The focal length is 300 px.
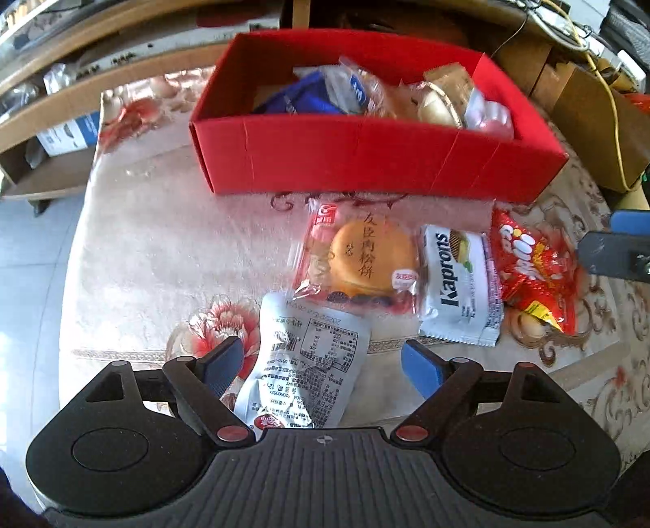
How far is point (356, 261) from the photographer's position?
17.3cm

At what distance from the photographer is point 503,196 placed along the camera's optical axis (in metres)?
0.22

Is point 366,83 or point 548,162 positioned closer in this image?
point 548,162

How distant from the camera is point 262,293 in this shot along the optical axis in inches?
7.26

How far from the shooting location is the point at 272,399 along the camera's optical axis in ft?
0.47

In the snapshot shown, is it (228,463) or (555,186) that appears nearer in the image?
(228,463)

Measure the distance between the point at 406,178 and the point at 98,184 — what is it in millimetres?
273

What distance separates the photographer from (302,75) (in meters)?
0.26

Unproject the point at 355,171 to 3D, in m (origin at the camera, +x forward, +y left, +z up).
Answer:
(0.202, -0.022, 0.071)

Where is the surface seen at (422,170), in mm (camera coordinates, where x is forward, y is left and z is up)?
(200, -70, 74)

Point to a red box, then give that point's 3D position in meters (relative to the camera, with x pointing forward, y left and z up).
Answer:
(365, 163), at (0.194, -0.027, 0.075)

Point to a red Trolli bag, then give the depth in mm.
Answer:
(536, 272), 181 mm

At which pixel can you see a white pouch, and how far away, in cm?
(300, 362), 15.4 cm

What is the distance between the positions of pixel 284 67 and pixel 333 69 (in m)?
0.06

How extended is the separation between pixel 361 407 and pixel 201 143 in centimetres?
18.6

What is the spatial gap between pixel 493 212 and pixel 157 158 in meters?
0.29

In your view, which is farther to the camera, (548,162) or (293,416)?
(548,162)

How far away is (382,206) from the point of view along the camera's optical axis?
0.724ft

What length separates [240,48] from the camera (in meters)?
0.23

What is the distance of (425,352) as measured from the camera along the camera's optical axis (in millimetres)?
117

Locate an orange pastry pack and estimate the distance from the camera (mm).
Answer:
(362, 260), 174 mm
